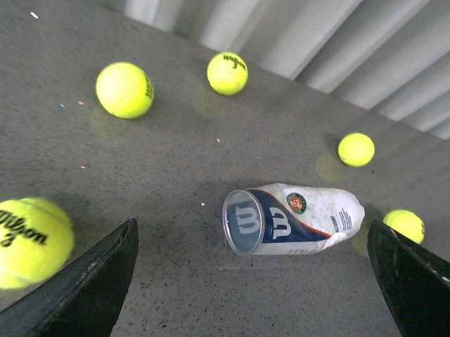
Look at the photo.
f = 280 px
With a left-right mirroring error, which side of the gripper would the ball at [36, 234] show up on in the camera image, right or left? right
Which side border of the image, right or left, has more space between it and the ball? right
